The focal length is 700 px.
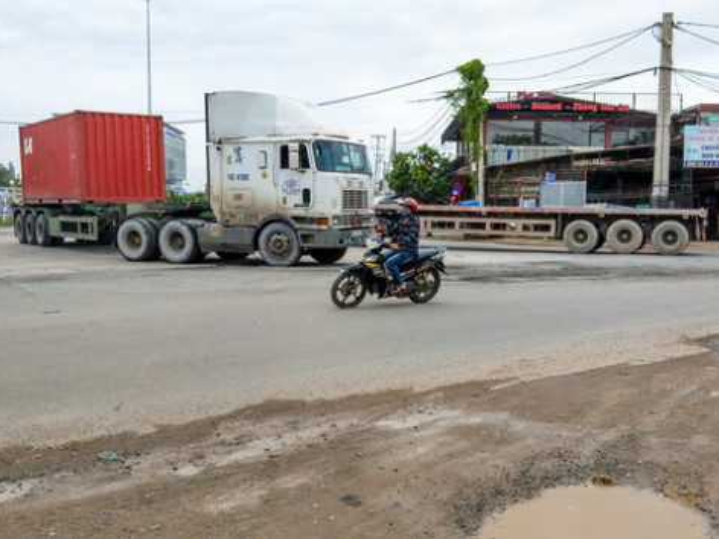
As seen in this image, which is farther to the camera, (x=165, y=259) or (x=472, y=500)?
(x=165, y=259)

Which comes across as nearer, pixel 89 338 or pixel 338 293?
pixel 89 338

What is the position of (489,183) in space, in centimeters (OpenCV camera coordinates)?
(623, -411, 3312)

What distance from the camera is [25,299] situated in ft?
33.4

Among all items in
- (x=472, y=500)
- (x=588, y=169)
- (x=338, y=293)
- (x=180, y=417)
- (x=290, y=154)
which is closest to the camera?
(x=472, y=500)

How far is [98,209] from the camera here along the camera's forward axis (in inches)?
736

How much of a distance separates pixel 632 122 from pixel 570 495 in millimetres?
36031

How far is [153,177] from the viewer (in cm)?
1874

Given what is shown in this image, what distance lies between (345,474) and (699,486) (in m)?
1.84

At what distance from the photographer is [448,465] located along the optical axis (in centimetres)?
382

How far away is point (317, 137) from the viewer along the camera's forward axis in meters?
14.5

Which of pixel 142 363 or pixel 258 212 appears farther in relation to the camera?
pixel 258 212

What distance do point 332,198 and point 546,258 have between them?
6.29 m

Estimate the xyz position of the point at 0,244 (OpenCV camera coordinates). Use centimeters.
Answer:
(-1125, -79, 2275)

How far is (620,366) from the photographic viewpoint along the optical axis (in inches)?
238

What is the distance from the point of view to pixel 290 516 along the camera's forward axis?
326 centimetres

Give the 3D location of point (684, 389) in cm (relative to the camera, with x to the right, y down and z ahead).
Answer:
(251, 92, 526)

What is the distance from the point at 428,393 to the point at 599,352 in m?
2.22

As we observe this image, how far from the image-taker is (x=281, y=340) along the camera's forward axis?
7.23 meters

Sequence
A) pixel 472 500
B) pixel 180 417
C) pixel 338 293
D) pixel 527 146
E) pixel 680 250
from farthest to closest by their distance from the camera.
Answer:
pixel 527 146 → pixel 680 250 → pixel 338 293 → pixel 180 417 → pixel 472 500

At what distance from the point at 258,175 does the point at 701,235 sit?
1258 centimetres

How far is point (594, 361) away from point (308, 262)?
34.8 feet

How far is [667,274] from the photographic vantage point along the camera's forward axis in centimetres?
1357
